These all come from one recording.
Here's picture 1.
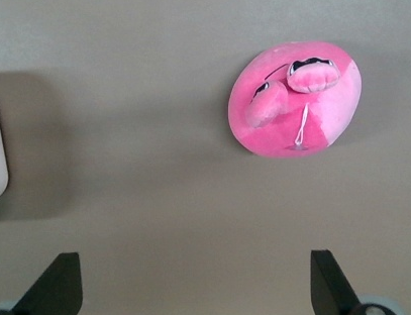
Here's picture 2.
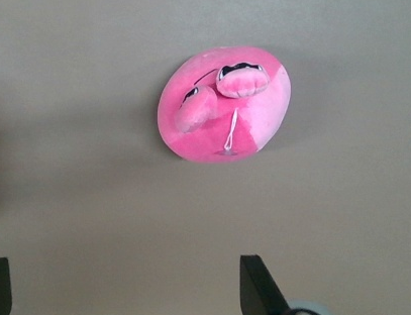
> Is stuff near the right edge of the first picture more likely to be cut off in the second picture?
no
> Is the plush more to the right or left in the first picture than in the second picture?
right
